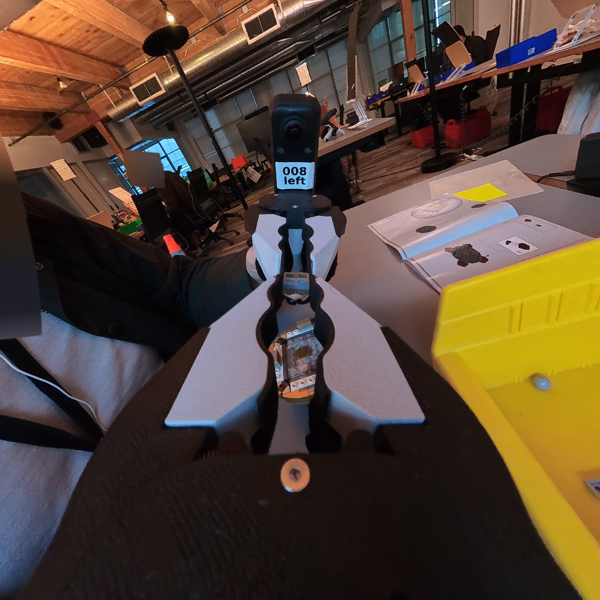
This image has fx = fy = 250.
I need to know: is the pale grey brick at pixel (295, 281) nearer the camera than the open instruction booklet at pixel (461, 240) is? (yes/no) yes
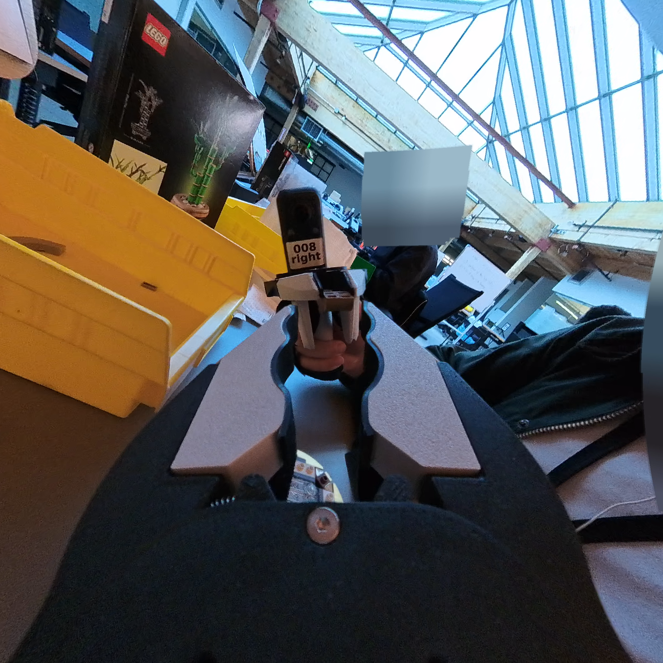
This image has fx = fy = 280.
I need to know: is the dark green jacket sleeve at pixel (556, 366) nearer the camera than the point at (615, 545) is? (yes/no) no
